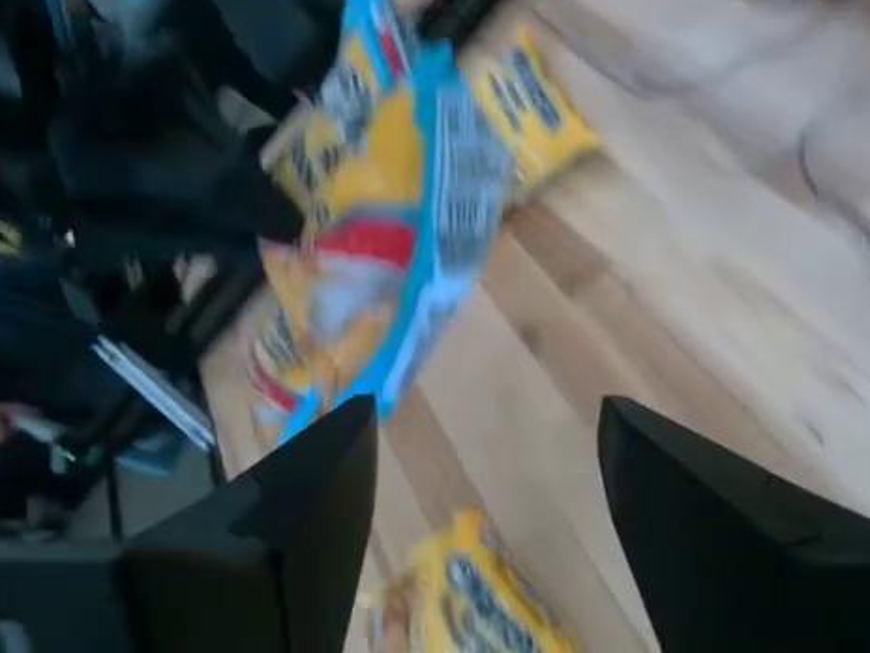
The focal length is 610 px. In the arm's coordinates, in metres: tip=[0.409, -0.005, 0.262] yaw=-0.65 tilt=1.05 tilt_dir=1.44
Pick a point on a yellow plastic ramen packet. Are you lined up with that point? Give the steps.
Yellow plastic ramen packet: pixel (458, 607)
Where the gripper would land if lowered straight down: (820, 556)
Gap right in the image ≈ -0.179 m
Gap up in the image ≈ -0.017 m
Image right, in the arm's axes = (cos(yaw), sin(yaw)) = (cos(-0.65), sin(-0.65)) = (0.796, -0.605)
Image up, in the arm's axes = (-sin(yaw), cos(yaw)) = (0.605, 0.796)
Move = gap right × image right + gap up × image up = -0.179 × (0.796, -0.605) + (-0.017) × (0.605, 0.796) = (-0.153, 0.095) m
New position = tip + move = (0.409, -0.005) + (-0.153, 0.095) = (0.256, 0.090) m
Length of the move = √((-0.153)² + 0.095²) = 0.180 m
Lined up (within 0.02 m)? 0.180 ≥ 0.02, so no
